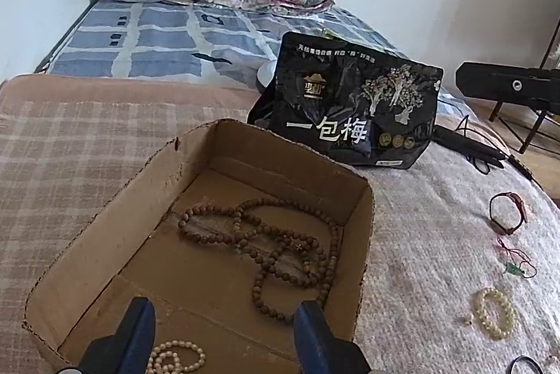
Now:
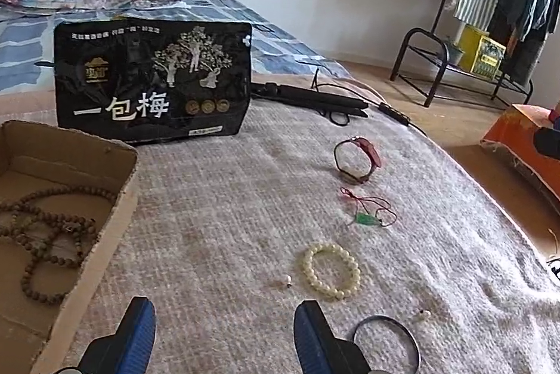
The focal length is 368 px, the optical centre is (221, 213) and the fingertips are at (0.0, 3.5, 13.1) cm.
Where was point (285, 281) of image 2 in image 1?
[468, 318]
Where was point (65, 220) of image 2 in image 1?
[292, 237]
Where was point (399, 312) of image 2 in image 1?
[537, 355]
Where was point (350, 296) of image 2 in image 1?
[507, 337]
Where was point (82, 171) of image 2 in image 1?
[299, 187]
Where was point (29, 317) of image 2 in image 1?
[265, 335]
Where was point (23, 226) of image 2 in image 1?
[247, 236]
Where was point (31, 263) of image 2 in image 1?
[260, 277]
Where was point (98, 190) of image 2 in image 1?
[312, 208]
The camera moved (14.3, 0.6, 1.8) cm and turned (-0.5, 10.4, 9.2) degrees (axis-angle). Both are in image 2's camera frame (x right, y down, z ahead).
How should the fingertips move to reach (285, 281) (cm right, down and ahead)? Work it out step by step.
In image 1: (468, 318)
Lens distortion: too large to triangulate
Estimated depth ≈ 31.2 cm
Right of the camera = (x - centre x) · depth / focal length = (285 - 221) · 31.2 / 368 = 5.4 cm
Down from the camera = (y - centre y) · depth / focal length = (281 - 213) · 31.2 / 368 = 5.8 cm
From the fingertips = (right, down, depth) - fingertips = (5.4, 5.8, 31.2) - (0.0, 3.5, 13.1) = (5.4, 2.3, 18.1) cm
Between the fingers? no
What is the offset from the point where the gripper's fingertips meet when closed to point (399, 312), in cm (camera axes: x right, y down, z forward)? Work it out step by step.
In image 1: (537, 355)
Lens distortion: too large to triangulate
Estimated depth ≈ 30.9 cm
Right of the camera ≈ 16.8 cm
Down from the camera ≈ 9.3 cm
From the fingertips = (right, down, depth) - fingertips = (16.8, 9.3, 30.9) - (0.0, 3.5, 13.1) = (16.8, 5.8, 17.8) cm
Between the fingers? no
